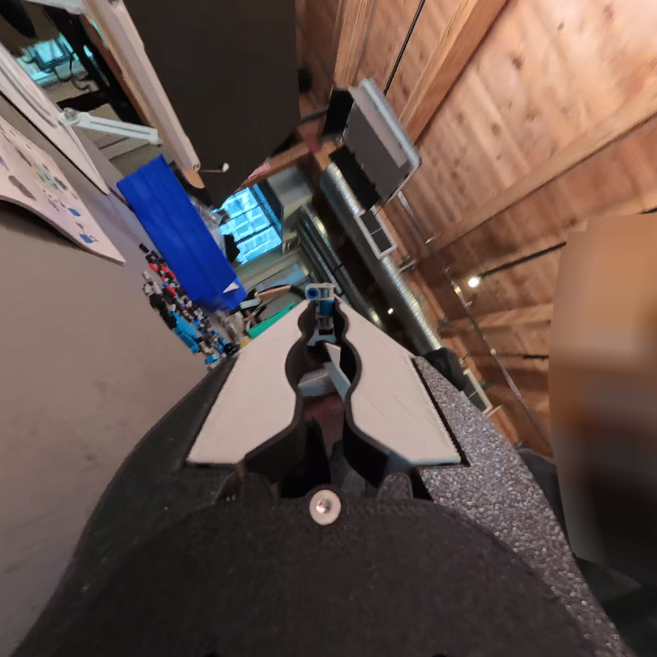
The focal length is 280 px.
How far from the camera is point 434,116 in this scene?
294.8 cm

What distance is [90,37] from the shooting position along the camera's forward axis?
1.32 metres

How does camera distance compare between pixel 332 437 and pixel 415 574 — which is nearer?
pixel 415 574

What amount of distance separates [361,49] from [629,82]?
2.79m

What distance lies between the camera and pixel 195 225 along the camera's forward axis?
53.5cm

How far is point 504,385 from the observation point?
4.18m

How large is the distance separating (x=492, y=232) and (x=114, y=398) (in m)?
3.69

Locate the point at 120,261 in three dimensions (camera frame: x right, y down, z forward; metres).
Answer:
(-0.224, -0.072, 0.296)

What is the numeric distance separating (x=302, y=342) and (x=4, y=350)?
12.8cm

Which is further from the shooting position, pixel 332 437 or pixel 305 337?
pixel 332 437

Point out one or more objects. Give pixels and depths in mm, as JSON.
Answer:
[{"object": "blue bin", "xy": [178, 234], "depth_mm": 533}]

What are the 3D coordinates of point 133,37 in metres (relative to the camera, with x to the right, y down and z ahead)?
(-0.191, -0.286, 0.270)

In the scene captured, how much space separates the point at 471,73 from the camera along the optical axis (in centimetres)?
243.3

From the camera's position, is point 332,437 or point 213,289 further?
point 213,289

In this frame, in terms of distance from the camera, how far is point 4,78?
28.9cm

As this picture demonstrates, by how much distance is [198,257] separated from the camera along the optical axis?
0.54m

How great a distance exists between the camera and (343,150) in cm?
93.3

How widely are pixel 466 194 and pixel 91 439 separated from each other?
374.7 cm
